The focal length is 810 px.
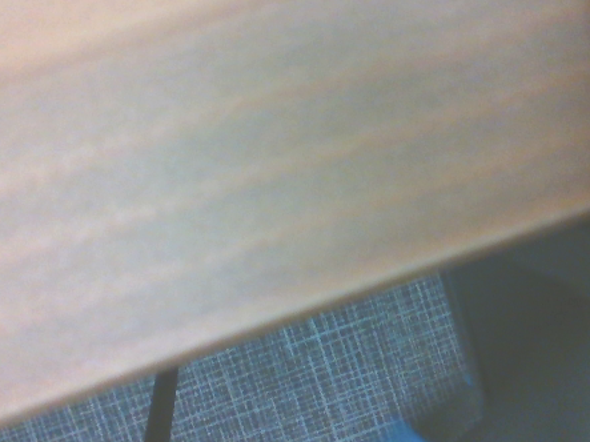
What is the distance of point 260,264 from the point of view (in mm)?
63

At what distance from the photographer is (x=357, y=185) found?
6.3cm

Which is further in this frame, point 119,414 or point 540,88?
point 119,414

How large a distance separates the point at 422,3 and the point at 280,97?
0.044ft

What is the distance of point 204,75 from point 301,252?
0.016 meters

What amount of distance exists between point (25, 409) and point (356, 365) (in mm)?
799

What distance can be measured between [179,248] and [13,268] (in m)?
0.012

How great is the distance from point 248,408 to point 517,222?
2.644 ft

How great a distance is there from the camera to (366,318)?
84.5 centimetres

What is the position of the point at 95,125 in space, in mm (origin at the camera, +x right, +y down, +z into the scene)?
(-15, -7, 61)

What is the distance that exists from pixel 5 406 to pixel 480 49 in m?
0.045

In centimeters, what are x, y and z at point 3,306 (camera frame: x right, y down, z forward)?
(-2.2, 0.6, 6.2)

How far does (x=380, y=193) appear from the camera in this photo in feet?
0.206

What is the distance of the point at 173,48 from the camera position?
0.201ft

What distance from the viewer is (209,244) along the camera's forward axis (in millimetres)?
63

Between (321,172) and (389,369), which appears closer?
(321,172)

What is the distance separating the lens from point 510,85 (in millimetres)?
63

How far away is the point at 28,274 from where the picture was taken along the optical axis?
62 millimetres

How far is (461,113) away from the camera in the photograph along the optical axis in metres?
0.063

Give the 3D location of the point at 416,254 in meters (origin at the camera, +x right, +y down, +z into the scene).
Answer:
(0.010, 0.003, 0.063)
